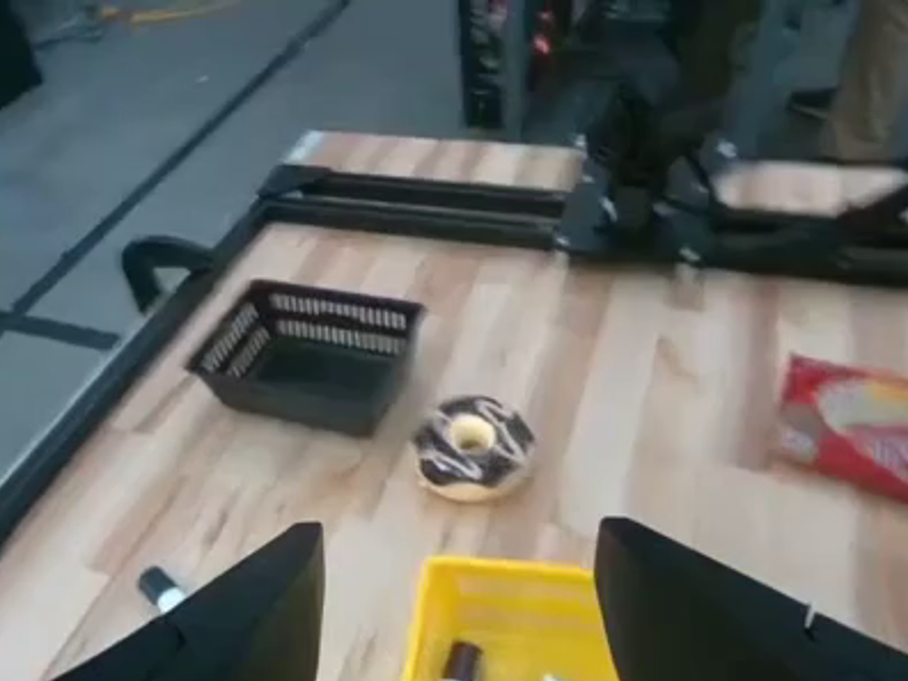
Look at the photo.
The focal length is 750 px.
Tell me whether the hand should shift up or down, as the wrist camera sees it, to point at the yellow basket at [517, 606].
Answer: Shift down.
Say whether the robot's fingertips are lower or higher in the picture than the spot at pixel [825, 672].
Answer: In the picture, the robot's fingertips appear higher than the spot at pixel [825, 672].
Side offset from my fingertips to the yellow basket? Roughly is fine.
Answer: Looks like 2 in right.
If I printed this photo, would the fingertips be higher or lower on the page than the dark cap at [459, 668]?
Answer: The fingertips are higher in the photo.
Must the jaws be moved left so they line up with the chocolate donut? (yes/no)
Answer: no
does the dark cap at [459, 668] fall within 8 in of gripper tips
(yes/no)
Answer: no
